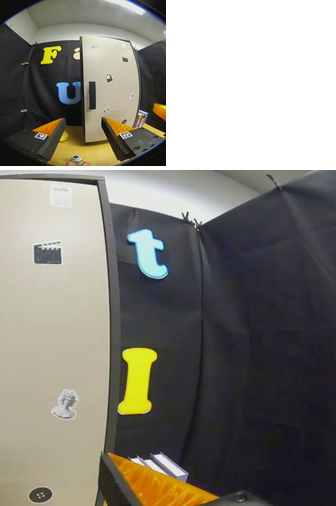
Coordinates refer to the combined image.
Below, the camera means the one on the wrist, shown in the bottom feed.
Does the camera see the cabinet at pixel column 112, row 370 from a shorter distance than pixel column 130, row 172? yep
Is pixel column 95, row 184 nearer to the camera than pixel column 175, row 301, or the other way round? pixel column 95, row 184
How far are the cabinet at pixel column 112, row 370 and pixel column 146, row 401 from each other in millimetres? No need to be exact. 734
